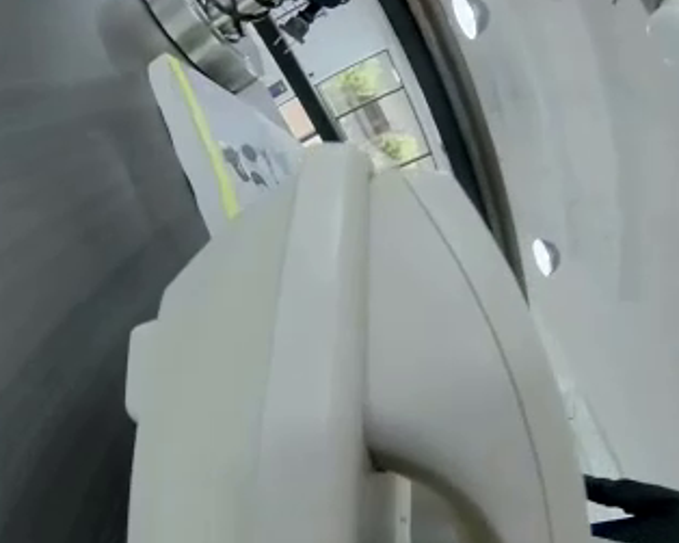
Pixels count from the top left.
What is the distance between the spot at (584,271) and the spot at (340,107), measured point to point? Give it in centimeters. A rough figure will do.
526 cm
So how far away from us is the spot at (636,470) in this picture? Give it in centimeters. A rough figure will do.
251 cm
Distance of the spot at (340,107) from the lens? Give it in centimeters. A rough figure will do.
649 cm
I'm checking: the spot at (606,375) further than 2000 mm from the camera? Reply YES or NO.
YES
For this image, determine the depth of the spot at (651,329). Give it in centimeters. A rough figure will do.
327 cm
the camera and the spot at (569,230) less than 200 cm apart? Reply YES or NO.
NO
